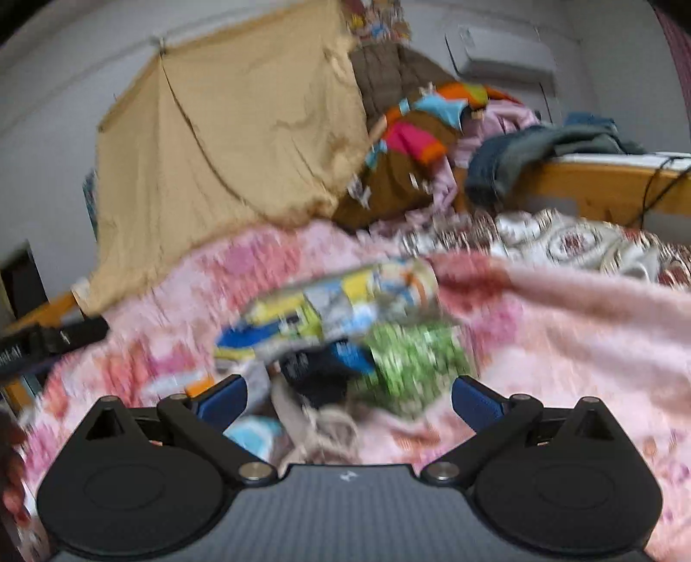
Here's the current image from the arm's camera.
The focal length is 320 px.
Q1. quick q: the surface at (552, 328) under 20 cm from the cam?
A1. No.

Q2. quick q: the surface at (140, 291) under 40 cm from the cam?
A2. No.

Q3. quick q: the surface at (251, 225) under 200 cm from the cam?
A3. Yes.

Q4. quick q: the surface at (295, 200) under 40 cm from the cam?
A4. No.

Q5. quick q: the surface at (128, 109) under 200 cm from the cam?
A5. Yes.

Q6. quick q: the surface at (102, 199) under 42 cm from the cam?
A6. No.

